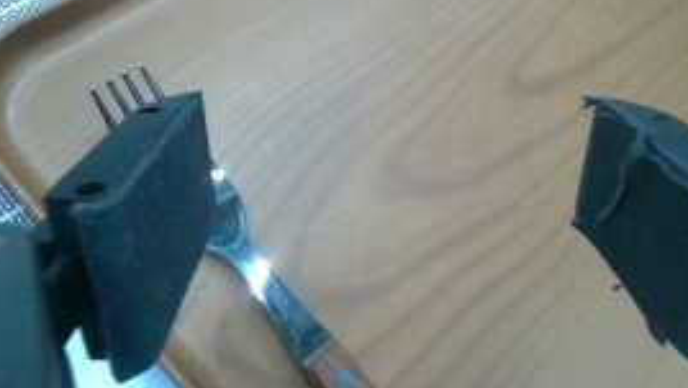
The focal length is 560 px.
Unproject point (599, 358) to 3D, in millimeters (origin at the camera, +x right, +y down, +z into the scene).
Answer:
(92, 59, 198)

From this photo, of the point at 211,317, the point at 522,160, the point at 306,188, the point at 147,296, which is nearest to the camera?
the point at 147,296

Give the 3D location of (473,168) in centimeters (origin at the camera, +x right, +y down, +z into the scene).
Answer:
(5.0, -1.0, 21.2)

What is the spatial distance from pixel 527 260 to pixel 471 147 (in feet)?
0.156

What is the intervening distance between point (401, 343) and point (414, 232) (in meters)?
0.038

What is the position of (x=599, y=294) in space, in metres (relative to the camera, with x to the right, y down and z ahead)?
(0.096, 0.038, 0.207)

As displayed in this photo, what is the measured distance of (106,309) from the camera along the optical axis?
0.080 meters

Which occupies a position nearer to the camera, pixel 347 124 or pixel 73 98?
pixel 73 98

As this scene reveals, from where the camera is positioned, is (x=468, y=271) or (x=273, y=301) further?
(x=468, y=271)

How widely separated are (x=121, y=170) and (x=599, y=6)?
25.0 centimetres

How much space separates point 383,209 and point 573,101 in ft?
0.338

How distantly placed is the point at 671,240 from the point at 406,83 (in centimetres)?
14.5

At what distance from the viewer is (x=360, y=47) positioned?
21.8 cm

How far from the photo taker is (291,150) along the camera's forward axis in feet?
0.644

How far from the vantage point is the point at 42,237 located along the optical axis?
0.079 meters

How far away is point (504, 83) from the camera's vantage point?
230 mm

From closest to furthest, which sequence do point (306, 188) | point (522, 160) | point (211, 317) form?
point (211, 317) < point (306, 188) < point (522, 160)

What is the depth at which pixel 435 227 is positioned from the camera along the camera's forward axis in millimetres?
200

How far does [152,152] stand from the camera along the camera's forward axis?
3.44 inches

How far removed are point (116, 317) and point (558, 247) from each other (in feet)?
0.563

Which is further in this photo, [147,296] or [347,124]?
[347,124]

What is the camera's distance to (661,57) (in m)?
0.258

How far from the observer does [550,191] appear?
217 mm
